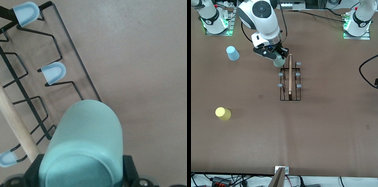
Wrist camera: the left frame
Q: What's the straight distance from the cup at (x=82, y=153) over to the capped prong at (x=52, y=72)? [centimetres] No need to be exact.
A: Approximately 12 cm.
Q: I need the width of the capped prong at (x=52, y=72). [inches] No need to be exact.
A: Approximately 1 in.
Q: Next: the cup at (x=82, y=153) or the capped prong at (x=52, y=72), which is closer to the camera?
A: The cup.
